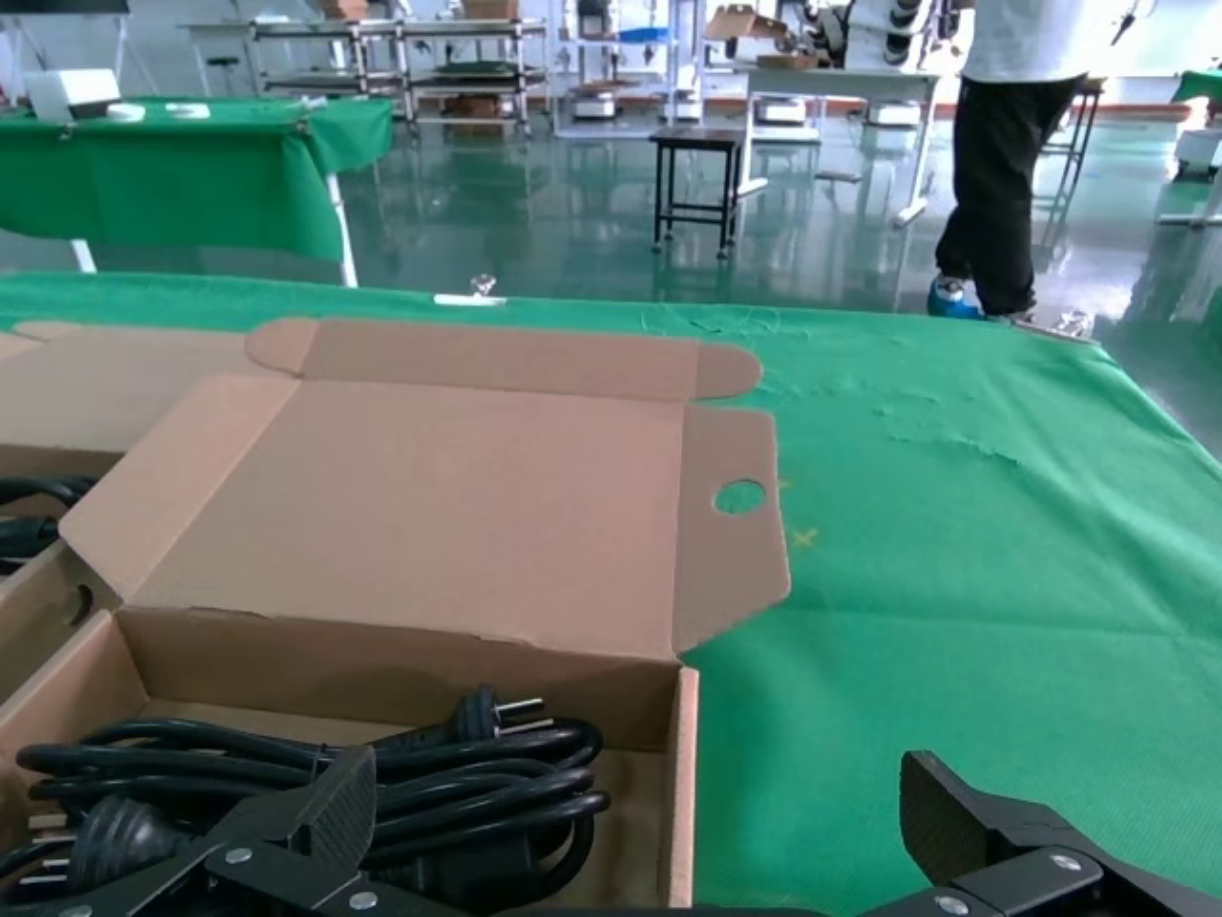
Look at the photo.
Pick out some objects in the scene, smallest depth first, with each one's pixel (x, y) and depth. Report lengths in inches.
1. black power cable: [480, 810]; 9.3 in
2. brown cardboard box: [50, 597]; 13.5 in
3. brown cardboard box: [400, 520]; 14.0 in
4. black power cable: [21, 539]; 14.8 in
5. green covered table: [1007, 556]; 16.4 in
6. brown cardboard box: [77, 398]; 19.5 in
7. green covered table: [262, 172]; 74.5 in
8. black stool: [667, 140]; 110.4 in
9. white desk: [881, 86]; 132.2 in
10. metal shelf rack: [514, 85]; 191.0 in
11. metal shelf rack: [352, 41]; 197.2 in
12. white desk: [239, 31]; 206.9 in

